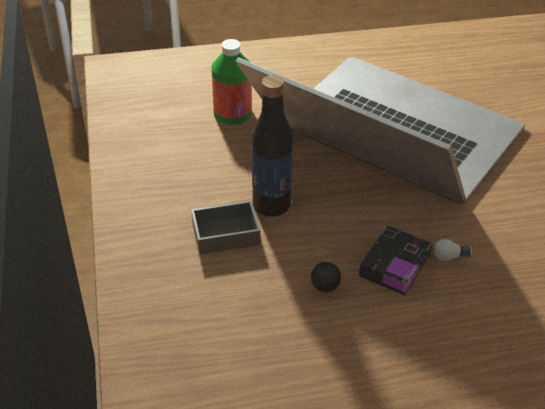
Q: Tell me how much more distant pixel (297, 39) is than the bottle seen at (272, 152). I need it in feet.
A: 1.5 feet.
Q: How much distance separates the camera from the box seen at (395, 260), in feet?
A: 4.1 feet.
Q: Report the depth value at the laptop seen at (393, 141). I need it in feet.
A: 4.1 feet.
Q: How far into the scene is pixel (226, 230), counting from the camera, in feet?
A: 4.3 feet.
Q: Less than 10 feet between the lens and pixel (209, 242)?
A: Yes.
